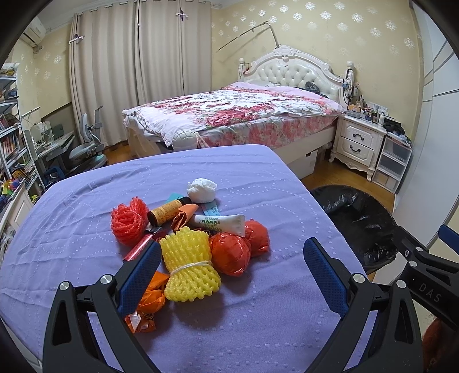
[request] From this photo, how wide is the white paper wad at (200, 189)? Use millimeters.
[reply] approximately 44 millimeters
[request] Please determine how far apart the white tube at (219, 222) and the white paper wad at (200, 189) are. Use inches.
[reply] approximately 3.0 inches
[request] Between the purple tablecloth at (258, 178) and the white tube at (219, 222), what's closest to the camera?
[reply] the white tube
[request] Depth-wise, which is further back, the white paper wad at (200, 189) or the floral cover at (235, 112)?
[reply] the floral cover
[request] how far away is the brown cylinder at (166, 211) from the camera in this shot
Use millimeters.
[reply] approximately 231 millimeters
